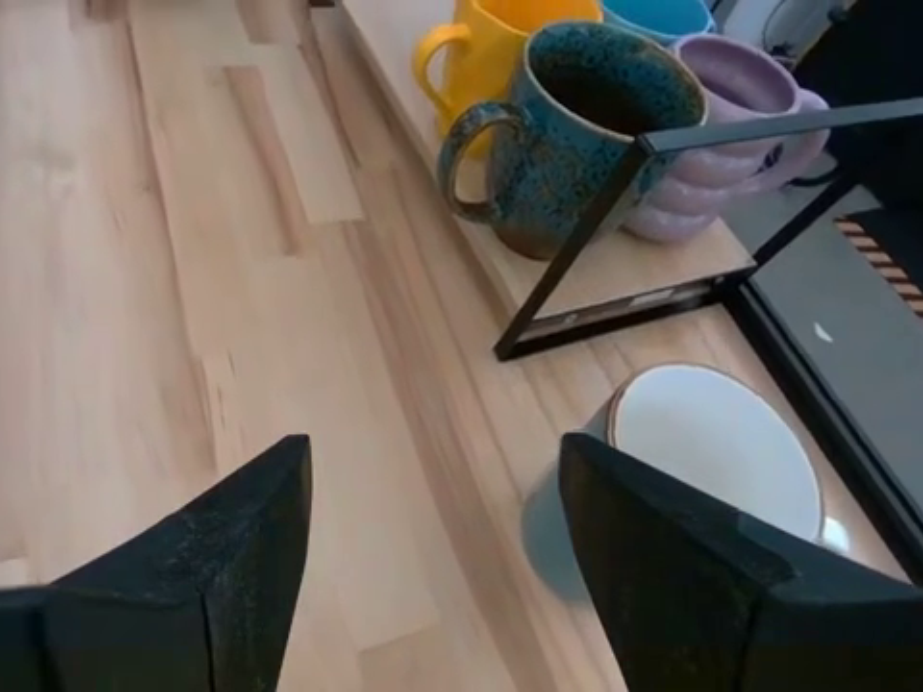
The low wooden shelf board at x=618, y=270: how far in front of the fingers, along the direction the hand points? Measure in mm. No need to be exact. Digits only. 304
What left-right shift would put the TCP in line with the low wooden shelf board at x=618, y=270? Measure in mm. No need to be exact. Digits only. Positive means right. 142
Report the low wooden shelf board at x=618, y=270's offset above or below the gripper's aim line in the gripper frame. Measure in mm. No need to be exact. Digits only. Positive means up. -38
